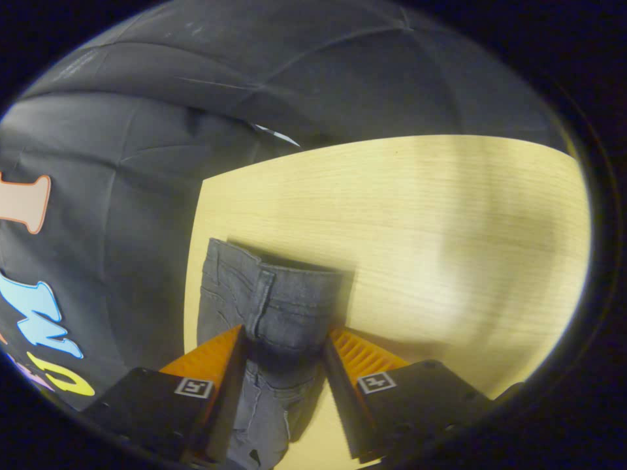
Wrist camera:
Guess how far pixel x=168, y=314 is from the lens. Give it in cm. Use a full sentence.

Pixel x=168, y=314 has a depth from the camera of 53.8 centimetres.

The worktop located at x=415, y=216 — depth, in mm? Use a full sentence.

Measured from the camera, the worktop located at x=415, y=216 is 136 millimetres away.

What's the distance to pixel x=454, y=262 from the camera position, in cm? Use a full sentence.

Pixel x=454, y=262 has a depth from the camera of 11.3 centimetres.

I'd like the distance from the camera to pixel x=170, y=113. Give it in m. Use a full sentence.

In camera coordinates, pixel x=170, y=113 has a depth of 0.371 metres.

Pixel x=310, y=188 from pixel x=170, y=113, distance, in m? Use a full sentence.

In the real scene, pixel x=310, y=188 and pixel x=170, y=113 are separated by 0.488 metres, point to point.

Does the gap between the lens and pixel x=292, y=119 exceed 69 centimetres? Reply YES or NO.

NO

